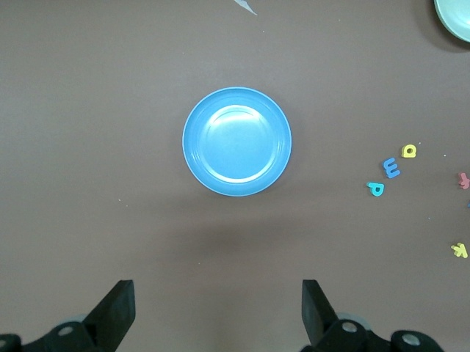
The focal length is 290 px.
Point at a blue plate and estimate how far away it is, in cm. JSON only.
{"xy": [237, 139], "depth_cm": 53.2}
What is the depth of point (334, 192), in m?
0.559
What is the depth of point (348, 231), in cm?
57.2
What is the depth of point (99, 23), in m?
0.502
